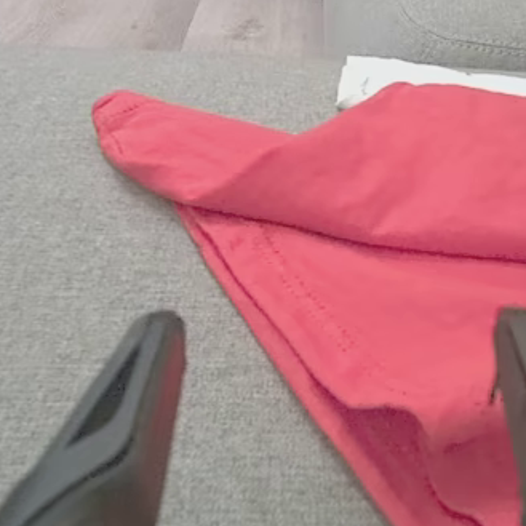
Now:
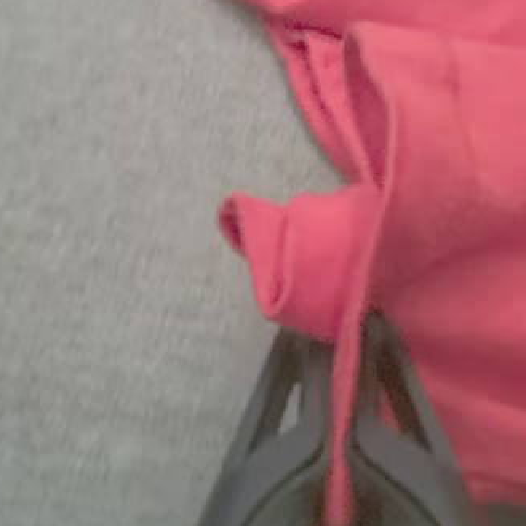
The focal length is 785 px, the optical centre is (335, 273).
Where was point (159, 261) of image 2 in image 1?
hidden
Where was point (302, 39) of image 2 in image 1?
[199, 218]
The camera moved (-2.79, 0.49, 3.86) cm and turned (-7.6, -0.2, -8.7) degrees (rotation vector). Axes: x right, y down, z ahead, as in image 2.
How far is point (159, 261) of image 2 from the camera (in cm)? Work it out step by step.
Match in image 1: hidden, so can't triangulate
Depth ≈ 14.7 cm
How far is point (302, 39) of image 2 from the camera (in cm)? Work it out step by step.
Match in image 1: (199, 218)
Lens distortion: small
With the camera's turn undone = (199, 218) rotated by (7.6, 0.2, 8.7) degrees = (217, 92)
Disparity in x = 217 - 302 = -85 px
Pixels from centre = 217 - 335 = -118 px
Depth = (focal length * move right - pixels from centre * move ahead) / disparity = (785 * (-2.79) - (-118) * 3.86) / (-85) = (-2190.15 - (-455.48)) / (-85) = -1734.67 / (-85) = 20.4 cm
